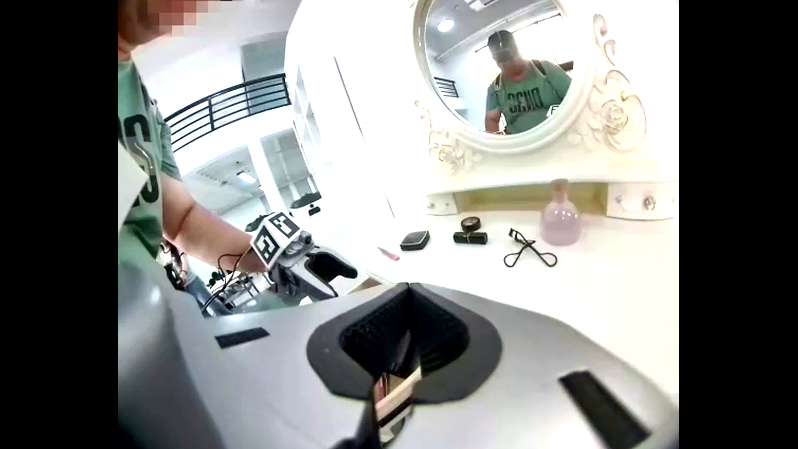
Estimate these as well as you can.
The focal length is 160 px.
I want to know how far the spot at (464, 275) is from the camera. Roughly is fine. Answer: 264 mm
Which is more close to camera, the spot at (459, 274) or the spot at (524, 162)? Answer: the spot at (459, 274)
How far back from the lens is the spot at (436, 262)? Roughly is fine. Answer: 330 mm
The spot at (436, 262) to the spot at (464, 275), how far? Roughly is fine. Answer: 75 mm
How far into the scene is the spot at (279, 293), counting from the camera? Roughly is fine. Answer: 278 mm
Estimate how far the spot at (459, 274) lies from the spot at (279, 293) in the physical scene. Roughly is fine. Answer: 353 mm
